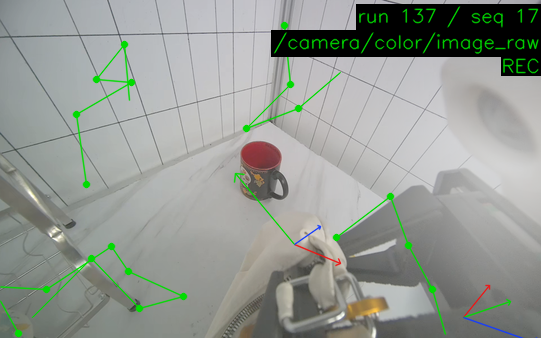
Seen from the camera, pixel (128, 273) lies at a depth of 13.5 inches.
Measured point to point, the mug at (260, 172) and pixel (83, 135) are 14.1 inches apart.
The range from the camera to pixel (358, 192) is 23.3 inches.
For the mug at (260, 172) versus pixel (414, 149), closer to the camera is the mug at (260, 172).
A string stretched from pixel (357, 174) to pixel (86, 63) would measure 28.6 inches.
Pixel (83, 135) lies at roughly 14.9 inches from the camera.
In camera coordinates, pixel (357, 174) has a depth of 26.5 inches.
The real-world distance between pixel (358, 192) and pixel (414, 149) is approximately 7.4 inches.
